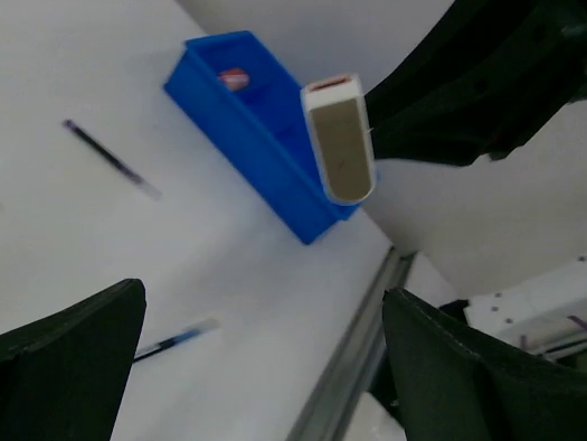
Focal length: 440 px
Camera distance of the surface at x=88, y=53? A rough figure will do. ~615 mm
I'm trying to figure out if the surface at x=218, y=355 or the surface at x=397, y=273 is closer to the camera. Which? the surface at x=218, y=355
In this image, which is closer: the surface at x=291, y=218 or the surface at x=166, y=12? the surface at x=291, y=218
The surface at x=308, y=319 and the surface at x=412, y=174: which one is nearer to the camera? the surface at x=308, y=319
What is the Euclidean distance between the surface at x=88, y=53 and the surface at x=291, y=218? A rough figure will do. ~372 mm
